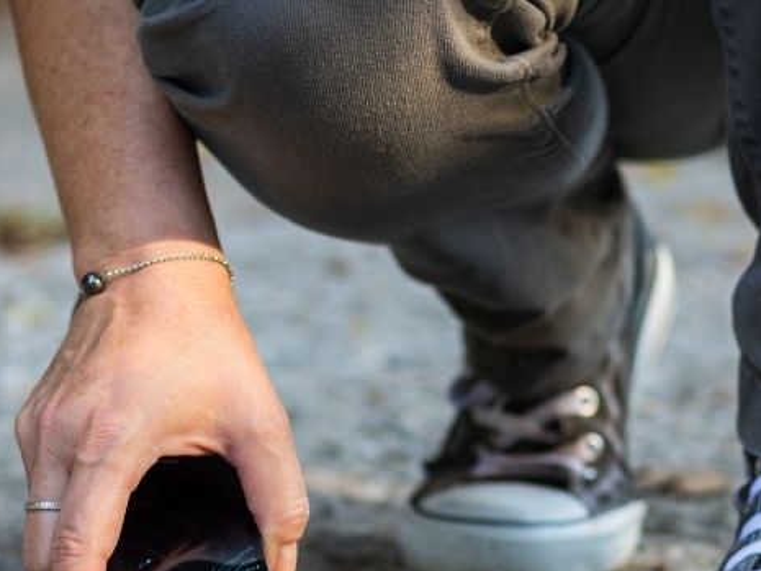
Measured in 3D, the distance from the surface at 49,454 to the silver bracelet located at 107,275 is 75 millimetres.
The silver bracelet appears at a camera distance of 901 millimetres.
From the look of it, the surface at 123,141 is 919 millimetres from the camera.
In the depth comparison of the surface at 89,62 and the gray high-top sneaker located at 542,465, the closer one is the surface at 89,62.
The image puts the surface at 539,87 at a depth of 950 millimetres.
From the lens, the surface at 49,454 is about 864 millimetres away.
